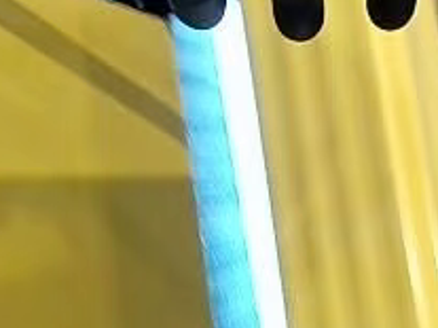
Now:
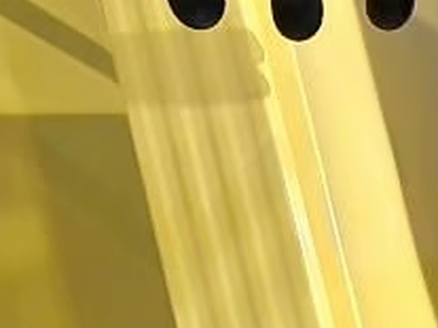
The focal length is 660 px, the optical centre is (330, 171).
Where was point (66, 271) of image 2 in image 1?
out of view
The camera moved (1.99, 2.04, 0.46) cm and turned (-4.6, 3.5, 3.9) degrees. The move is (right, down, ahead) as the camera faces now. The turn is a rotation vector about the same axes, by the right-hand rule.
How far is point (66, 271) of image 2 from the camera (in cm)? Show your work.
In image 1: out of view, so can't triangulate
Estimated depth ≈ 57.0 cm
